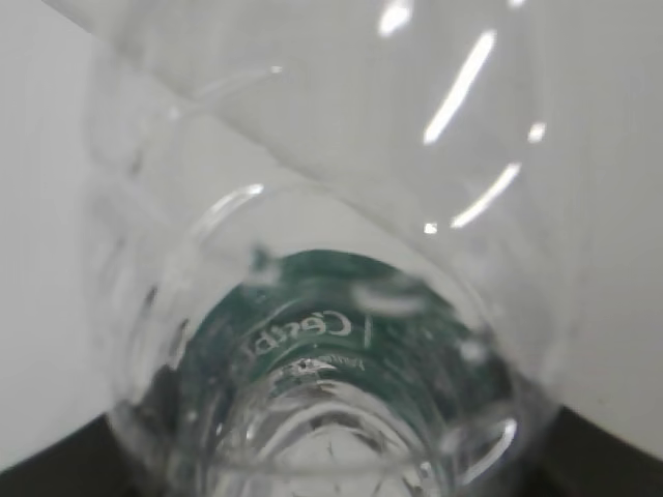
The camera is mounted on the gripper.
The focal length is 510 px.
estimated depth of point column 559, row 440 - 71 mm
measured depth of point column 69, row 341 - 313 mm
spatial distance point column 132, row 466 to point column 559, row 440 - 58 mm
